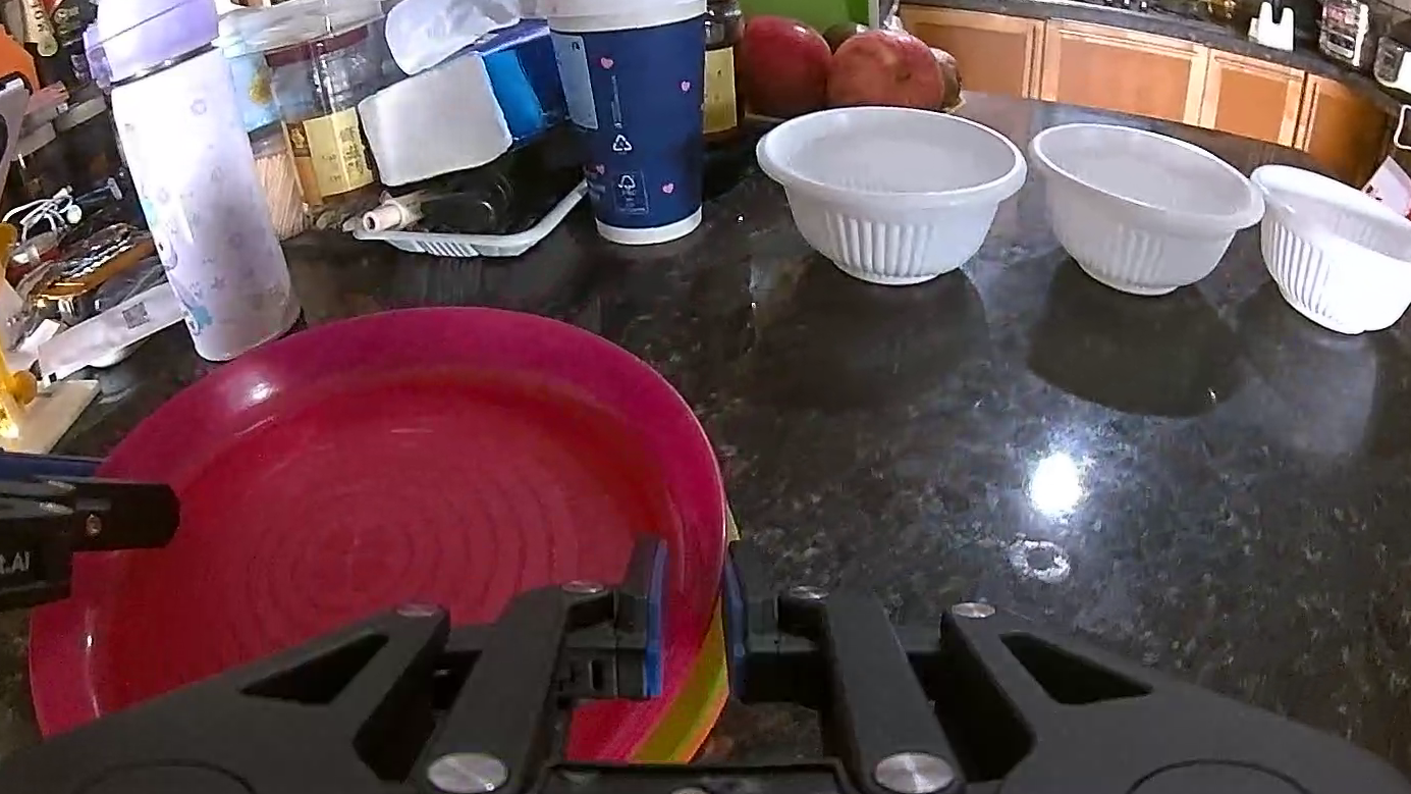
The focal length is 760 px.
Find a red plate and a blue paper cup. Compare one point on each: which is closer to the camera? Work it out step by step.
Red plate: at (453, 457), depth ~ 19.3 cm
Blue paper cup: at (635, 80), depth ~ 34.8 cm
Depths: 19.3 < 34.8
Closer: red plate
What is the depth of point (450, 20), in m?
0.403
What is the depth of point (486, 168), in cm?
39.2
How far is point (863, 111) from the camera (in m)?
0.391
